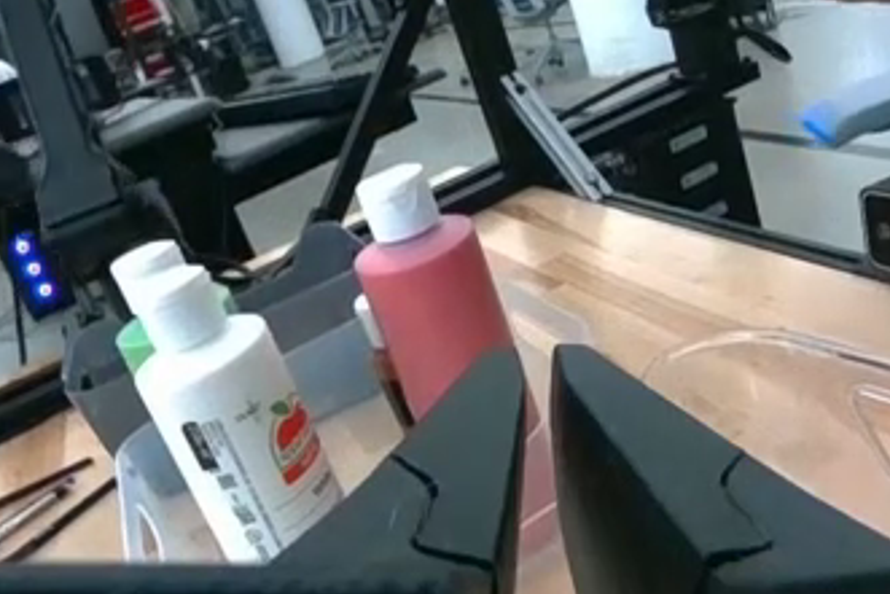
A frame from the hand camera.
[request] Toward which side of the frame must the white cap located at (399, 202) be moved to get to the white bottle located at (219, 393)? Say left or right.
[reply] left
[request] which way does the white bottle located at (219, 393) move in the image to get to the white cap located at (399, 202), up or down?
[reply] up
